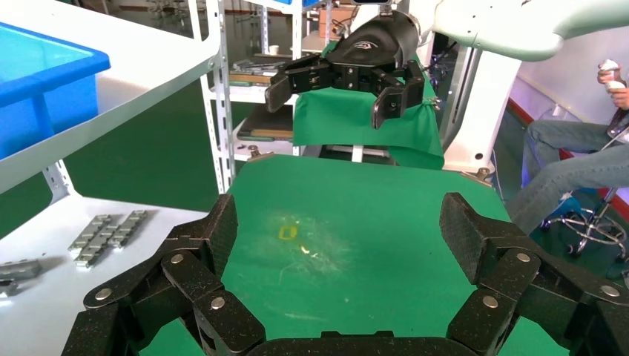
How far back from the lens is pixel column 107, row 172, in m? 2.24
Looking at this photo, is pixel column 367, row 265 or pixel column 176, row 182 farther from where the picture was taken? pixel column 176, row 182
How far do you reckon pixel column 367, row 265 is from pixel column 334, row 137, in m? 0.97
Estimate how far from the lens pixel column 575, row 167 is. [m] 1.50
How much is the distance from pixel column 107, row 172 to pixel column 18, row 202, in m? 0.50
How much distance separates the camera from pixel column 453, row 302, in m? 0.49
